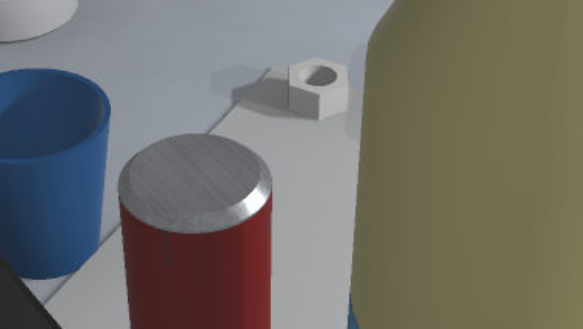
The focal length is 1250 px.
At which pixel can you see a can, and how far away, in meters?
(199, 288), 0.425 meters

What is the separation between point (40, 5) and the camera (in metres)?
0.73

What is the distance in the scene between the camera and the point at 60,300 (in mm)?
569

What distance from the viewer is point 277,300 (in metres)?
0.57

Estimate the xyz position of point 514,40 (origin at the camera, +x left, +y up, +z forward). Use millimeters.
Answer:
(-47, 26, 268)

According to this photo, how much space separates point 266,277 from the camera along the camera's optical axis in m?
0.45

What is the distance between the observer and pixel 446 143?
277 millimetres

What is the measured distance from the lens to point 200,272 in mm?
421

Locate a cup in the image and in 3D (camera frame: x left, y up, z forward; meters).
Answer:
(40,192), at (0.109, -0.012, 0.542)

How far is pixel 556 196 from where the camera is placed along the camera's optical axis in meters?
0.27

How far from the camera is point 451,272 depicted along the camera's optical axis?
0.969ft
